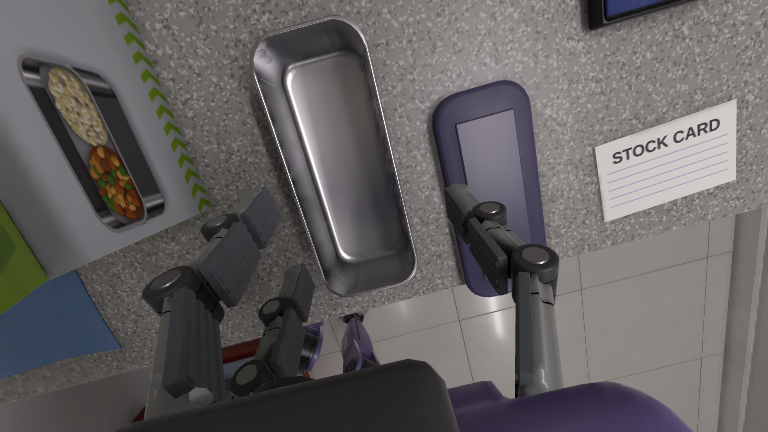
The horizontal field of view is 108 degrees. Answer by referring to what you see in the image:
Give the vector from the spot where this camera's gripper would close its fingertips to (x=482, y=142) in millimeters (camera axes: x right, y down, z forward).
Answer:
(90, -72, 82)

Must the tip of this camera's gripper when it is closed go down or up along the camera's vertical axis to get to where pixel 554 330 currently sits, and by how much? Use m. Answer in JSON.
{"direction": "down", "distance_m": 0.022}

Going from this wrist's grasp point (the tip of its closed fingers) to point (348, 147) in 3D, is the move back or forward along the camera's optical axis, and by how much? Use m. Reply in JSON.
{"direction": "forward", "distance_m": 0.093}

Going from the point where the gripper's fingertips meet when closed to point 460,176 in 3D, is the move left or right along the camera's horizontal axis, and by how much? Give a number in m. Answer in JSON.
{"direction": "right", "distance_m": 0.074}

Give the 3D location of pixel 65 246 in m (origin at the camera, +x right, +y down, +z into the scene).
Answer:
(-0.156, 0.015, 0.138)

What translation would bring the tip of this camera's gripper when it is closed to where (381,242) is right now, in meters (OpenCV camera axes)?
(0.005, 0.015, 0.118)

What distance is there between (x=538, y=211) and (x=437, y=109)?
0.429 ft

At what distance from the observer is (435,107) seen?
0.797ft

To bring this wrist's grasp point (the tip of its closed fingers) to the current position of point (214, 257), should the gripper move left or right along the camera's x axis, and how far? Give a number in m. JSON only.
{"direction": "left", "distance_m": 0.051}

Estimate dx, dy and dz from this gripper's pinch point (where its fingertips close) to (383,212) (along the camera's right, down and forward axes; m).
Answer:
(0.007, -0.014, 0.110)

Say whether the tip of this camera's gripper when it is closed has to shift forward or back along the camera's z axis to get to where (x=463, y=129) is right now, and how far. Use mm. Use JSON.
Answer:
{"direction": "forward", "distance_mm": 79}

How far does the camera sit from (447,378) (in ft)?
4.813

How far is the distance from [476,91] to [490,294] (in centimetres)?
18.9

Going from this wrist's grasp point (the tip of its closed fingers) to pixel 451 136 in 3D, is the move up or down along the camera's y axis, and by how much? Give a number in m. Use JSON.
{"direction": "up", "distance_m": 0.077}

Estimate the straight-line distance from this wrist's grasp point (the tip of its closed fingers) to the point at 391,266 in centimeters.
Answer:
10.4

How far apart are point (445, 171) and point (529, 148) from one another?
0.074m

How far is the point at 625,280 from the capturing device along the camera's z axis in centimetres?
134.8

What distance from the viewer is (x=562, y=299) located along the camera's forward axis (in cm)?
136.3

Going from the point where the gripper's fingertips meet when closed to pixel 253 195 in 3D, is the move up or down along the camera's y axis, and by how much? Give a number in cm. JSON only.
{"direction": "up", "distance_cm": 2.1}

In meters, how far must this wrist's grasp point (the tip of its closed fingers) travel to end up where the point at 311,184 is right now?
0.114
